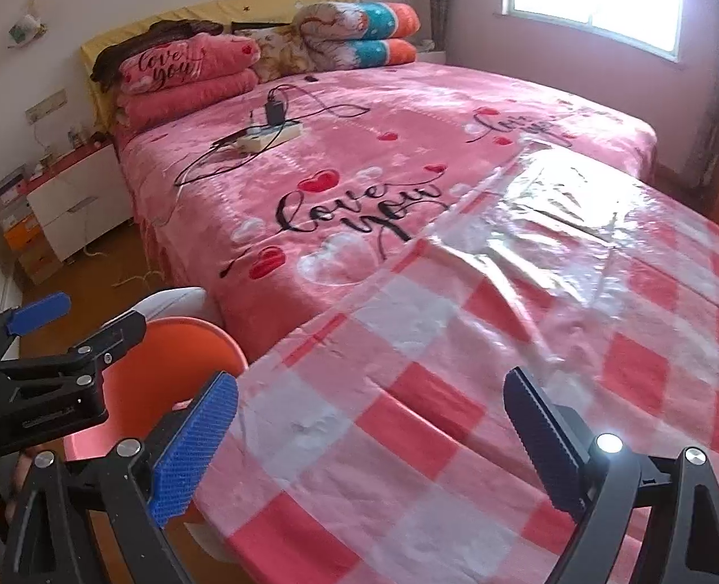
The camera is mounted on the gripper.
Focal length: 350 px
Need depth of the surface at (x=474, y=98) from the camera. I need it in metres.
Somewhere near 1.026 metres.
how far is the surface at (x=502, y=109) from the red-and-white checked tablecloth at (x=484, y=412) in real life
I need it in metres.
Straight line: 1.046 metres.
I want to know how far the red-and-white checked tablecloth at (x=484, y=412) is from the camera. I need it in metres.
Maybe 0.185 metres.
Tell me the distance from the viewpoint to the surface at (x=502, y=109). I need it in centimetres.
It's 92.0 centimetres away.
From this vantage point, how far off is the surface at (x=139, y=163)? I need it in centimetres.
About 95.2 centimetres.
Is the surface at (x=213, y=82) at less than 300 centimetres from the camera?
yes
